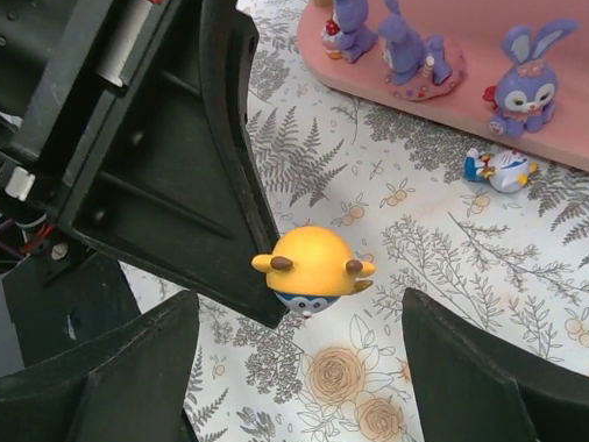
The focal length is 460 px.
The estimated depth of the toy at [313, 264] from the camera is 13.9 centimeters.
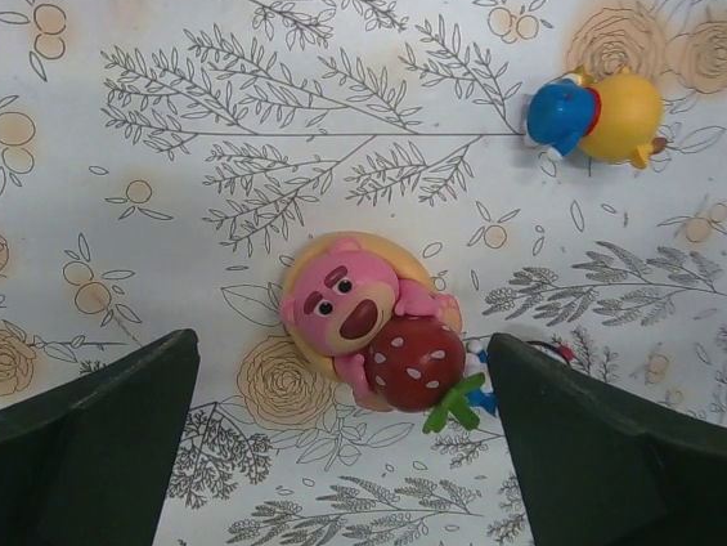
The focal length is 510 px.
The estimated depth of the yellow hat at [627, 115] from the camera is 16.9 centimeters.
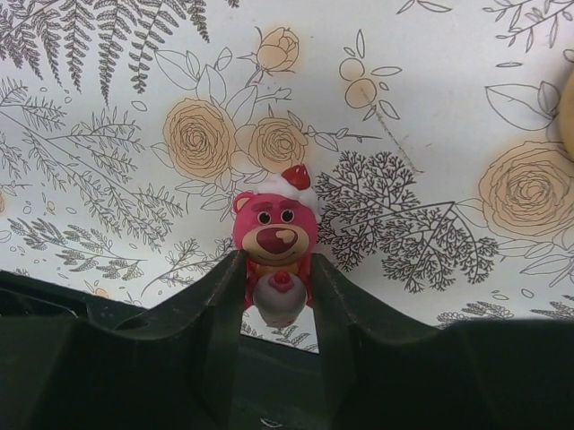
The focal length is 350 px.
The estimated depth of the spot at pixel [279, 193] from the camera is 14.1 centimeters.
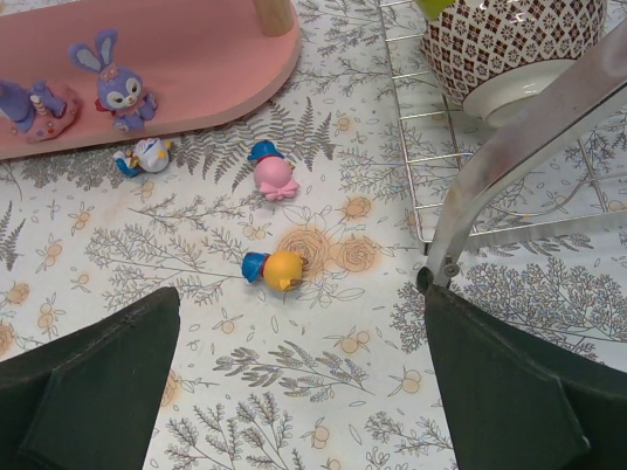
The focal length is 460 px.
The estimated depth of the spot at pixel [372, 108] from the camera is 39.6 centimeters.
